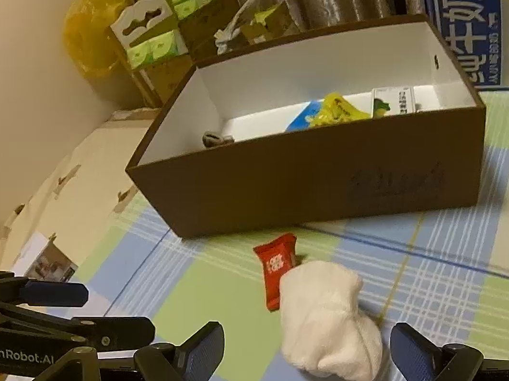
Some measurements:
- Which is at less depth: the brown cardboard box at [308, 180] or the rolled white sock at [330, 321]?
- The rolled white sock
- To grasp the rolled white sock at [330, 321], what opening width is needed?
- Approximately 72 mm
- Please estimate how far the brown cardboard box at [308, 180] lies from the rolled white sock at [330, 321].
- Approximately 139 mm
